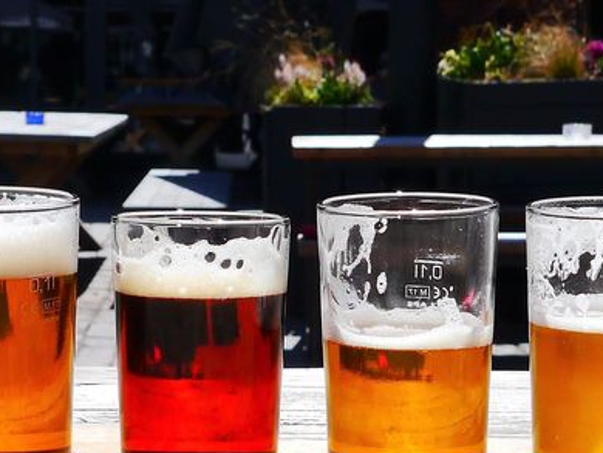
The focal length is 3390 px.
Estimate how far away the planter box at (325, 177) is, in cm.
587.5
